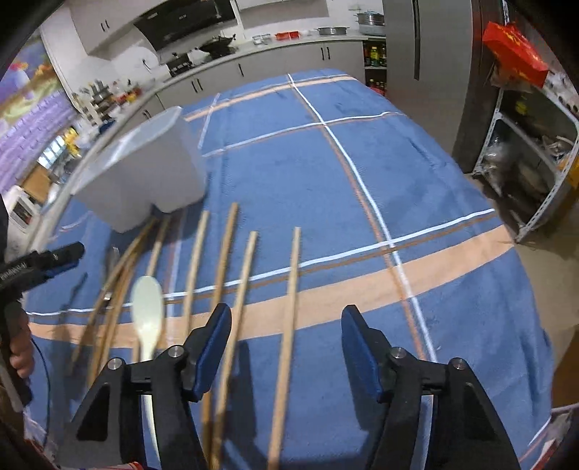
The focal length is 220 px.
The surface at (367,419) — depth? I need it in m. Approximately 0.099 m
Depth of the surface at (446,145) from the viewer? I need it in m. Approximately 1.024 m
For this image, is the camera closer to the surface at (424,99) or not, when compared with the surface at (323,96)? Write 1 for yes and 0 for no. 0
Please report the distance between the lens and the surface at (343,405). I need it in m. Approximately 0.108 m
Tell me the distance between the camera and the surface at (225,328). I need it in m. Approximately 0.105 m
